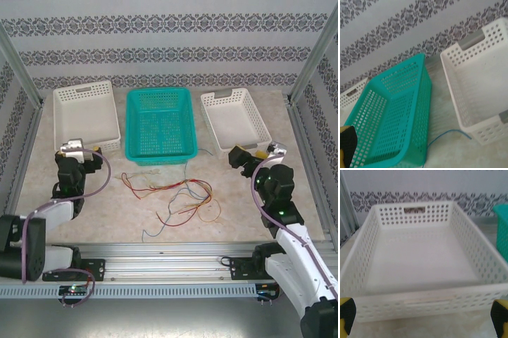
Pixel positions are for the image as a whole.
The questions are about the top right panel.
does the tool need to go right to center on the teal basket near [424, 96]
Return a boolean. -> False
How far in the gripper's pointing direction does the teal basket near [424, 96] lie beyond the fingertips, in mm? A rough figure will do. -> 287 millimetres
